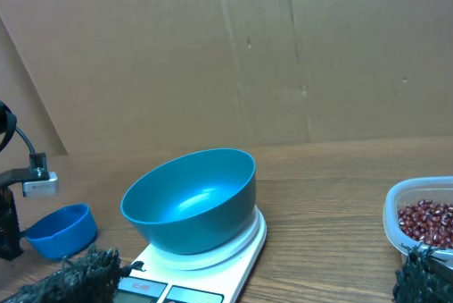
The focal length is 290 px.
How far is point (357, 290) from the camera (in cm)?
28.8
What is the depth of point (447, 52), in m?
0.49
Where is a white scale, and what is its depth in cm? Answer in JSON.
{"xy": [187, 287], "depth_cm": 30.9}
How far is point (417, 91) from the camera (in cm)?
53.1
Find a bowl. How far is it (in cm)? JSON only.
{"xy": [187, 205], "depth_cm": 41.9}
